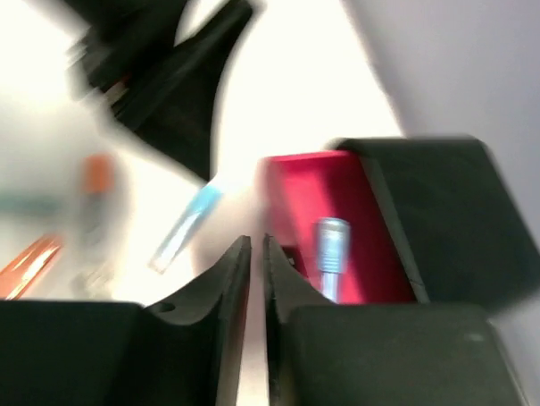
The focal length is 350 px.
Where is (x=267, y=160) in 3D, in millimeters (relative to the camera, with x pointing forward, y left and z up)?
(296, 2, 36)

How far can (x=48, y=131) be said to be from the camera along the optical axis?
0.373m

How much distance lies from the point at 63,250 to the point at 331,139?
0.394 metres

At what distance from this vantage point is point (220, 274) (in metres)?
0.099

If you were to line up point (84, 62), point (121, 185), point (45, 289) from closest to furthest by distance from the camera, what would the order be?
point (84, 62), point (45, 289), point (121, 185)

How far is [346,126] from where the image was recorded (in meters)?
0.579

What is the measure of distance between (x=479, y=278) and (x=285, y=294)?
0.900ft

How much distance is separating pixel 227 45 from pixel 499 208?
311mm

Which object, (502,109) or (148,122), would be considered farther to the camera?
(502,109)

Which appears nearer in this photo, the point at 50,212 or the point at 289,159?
the point at 289,159

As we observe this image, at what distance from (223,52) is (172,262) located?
0.249 meters

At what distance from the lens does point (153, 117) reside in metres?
0.192

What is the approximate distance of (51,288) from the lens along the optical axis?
0.320 meters

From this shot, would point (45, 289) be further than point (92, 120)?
No

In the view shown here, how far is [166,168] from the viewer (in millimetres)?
414

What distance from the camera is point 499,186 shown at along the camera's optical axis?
362 mm

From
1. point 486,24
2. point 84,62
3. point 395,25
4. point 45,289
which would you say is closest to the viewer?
point 84,62

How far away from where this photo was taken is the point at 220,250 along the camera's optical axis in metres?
0.123

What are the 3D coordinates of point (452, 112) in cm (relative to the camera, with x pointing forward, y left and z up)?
(58.5, -30.7, 15.3)

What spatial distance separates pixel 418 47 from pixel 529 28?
0.177m

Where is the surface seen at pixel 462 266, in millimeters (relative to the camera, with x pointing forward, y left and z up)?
(290, -162, -54)

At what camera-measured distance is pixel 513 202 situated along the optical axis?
361mm

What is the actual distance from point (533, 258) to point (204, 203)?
342 millimetres
